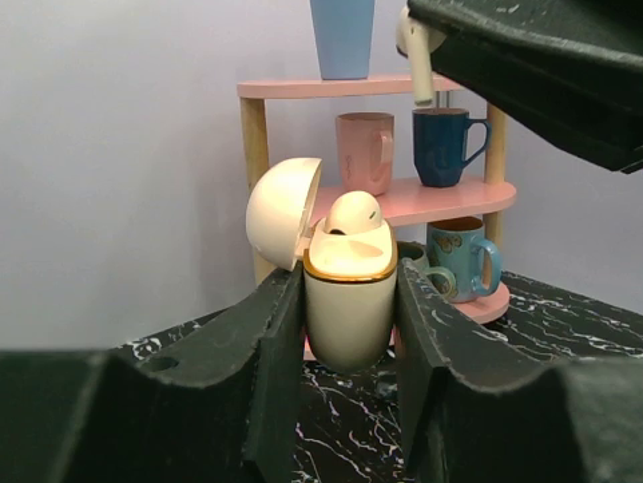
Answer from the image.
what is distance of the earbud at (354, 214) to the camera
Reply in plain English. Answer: The camera is 12.6 cm from the earbud at (354, 214).
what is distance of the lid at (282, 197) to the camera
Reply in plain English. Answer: The camera is 13.0 cm from the lid at (282, 197).
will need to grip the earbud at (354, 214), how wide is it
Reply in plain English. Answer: Best guess: 1.3 cm.
